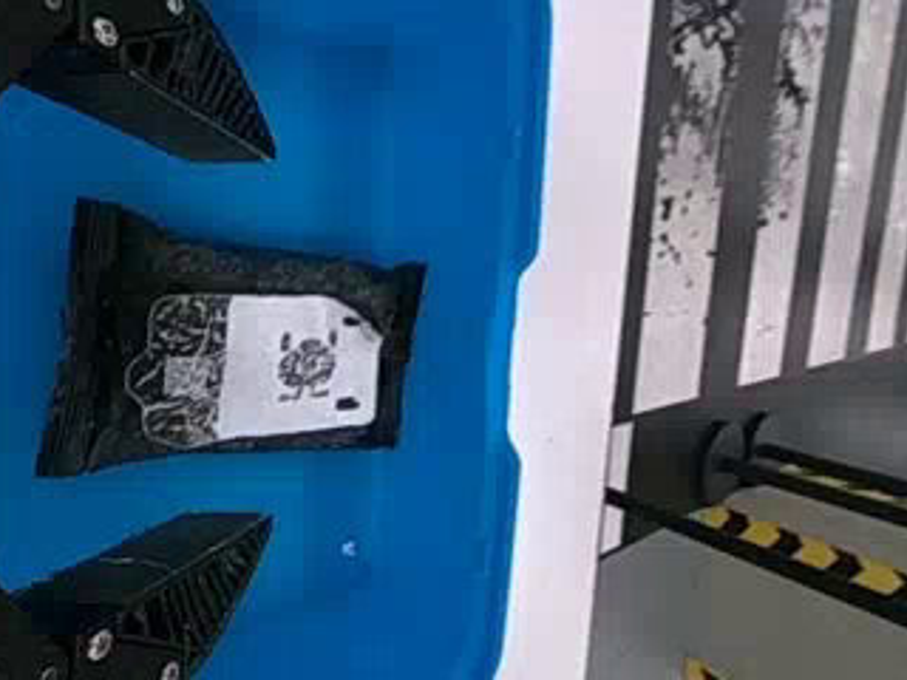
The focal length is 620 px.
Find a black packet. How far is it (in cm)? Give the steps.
Position in the image: (239, 347)
Opposite edges: (66, 337), (402, 392)
Apparent size = sqrt((402 - 66)^2 + (392 - 337)^2) = 340 px
Actual size ≈ 13.1 cm
Distance = focal length * actual size / apparent size = 620 * 13.1 / 340 = 23.9 cm
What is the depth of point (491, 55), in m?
0.248
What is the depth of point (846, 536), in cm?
215.1
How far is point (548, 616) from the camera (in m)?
0.435
